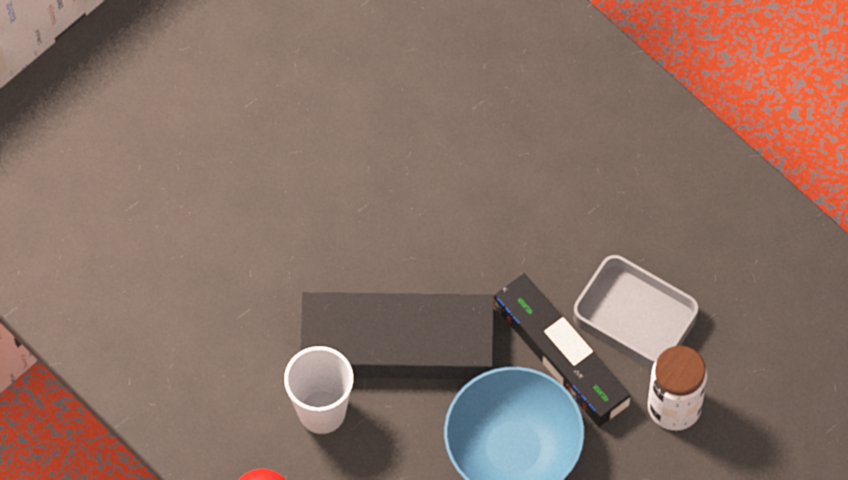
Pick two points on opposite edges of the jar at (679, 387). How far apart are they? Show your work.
Real span ≈ 6.0 cm
Edge pixels: (650, 384), (703, 391)
Span in pixels = sqrt((703 - 650)^2 + (391 - 384)^2) = 53 px
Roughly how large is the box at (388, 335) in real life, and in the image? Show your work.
Real span ≈ 22.3 cm
Edge pixels: (301, 334), (492, 337)
Span in pixels = sqrt((492 - 301)^2 + (337 - 334)^2) = 191 px
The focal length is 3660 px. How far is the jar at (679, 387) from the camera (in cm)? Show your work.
Depth = focal length * real span / span in pixels = 3660 * 6.0 / 53 = 414.3 cm
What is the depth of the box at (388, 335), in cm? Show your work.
Depth = focal length * real span / span in pixels = 3660 * 22.3 / 191 = 427.3 cm
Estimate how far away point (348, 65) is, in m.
4.453
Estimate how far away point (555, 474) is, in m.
4.221
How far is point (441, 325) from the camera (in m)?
4.271
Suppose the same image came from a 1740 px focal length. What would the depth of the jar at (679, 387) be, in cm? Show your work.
Depth = focal length * real span / span in pixels = 1740 * 6.0 / 53 = 197.0 cm
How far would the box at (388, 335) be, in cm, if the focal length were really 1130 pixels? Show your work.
Depth = focal length * real span / span in pixels = 1130 * 22.3 / 191 = 131.9 cm
